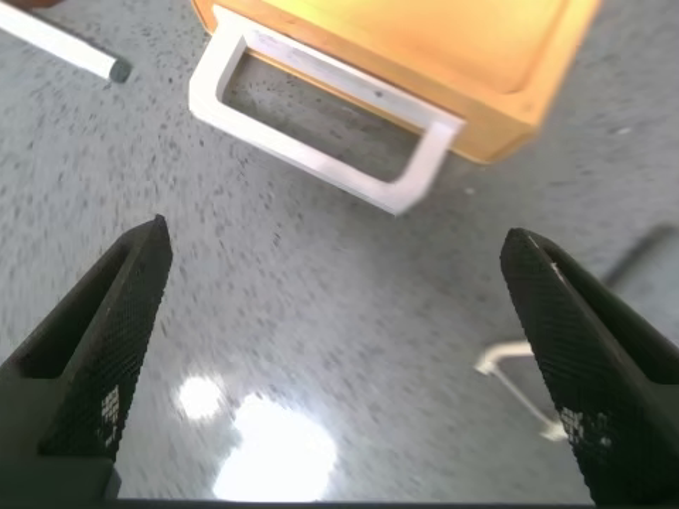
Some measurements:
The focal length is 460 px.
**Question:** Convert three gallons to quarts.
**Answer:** Three gallons is equal to twelve quarts.

**Question:** Is the spot at pixel (34,260) in front of the spot at pixel (163,279), as seen from the camera? True or false?
**Answer:** false

**Question:** How far does the camera sit from the spot at pixel (676,461) (cm)?
**Answer:** about 7.0 centimeters

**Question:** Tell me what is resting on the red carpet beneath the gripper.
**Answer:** There is no red carpet; the surface beneath the gripper is speckled grey.

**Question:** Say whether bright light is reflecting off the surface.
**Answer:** Yes, bright light is reflecting off the surface.

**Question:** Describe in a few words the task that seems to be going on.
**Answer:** Possibly reaching for a drawer handle.

